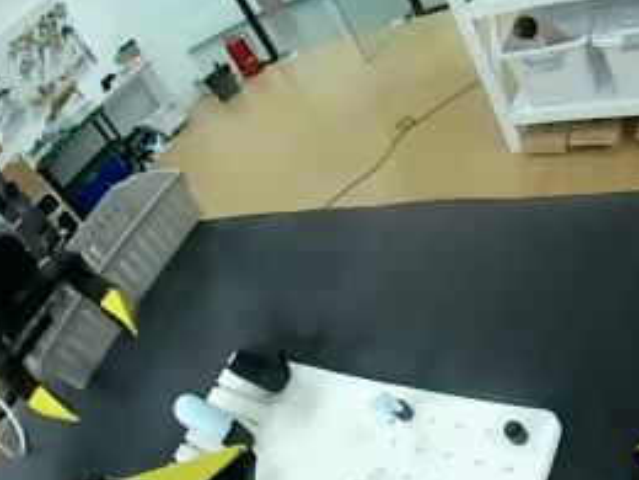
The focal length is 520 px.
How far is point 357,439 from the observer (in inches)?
12.84

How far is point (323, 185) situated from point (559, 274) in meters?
2.006

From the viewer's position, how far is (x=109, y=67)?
4191 mm

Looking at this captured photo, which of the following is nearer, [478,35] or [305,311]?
[305,311]

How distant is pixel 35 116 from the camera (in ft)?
12.109

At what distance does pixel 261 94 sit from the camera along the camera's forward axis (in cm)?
389.1

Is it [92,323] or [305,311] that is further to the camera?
[92,323]

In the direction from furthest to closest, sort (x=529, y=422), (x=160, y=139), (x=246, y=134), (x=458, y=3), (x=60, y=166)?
(x=160, y=139) > (x=60, y=166) > (x=246, y=134) > (x=458, y=3) > (x=529, y=422)

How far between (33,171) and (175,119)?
5.103ft

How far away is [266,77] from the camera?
4.215 metres

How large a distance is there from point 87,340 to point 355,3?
336.0 centimetres

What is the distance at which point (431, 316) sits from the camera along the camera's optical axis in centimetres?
37.6

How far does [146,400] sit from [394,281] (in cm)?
29.7

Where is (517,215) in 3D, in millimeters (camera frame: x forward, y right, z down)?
(400, 159, -21)

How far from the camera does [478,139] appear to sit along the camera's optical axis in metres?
1.935

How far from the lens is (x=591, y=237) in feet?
1.115

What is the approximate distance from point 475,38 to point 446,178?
548 mm

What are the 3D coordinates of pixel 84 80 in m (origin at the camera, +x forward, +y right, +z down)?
(4.003, -2.082, -1.344)

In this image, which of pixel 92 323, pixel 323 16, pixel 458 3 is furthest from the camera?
pixel 323 16

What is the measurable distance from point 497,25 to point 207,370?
1.561 metres

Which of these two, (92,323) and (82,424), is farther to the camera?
(92,323)

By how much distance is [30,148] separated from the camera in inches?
144.00

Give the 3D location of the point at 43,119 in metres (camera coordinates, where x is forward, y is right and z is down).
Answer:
(3.728, -2.305, -0.970)
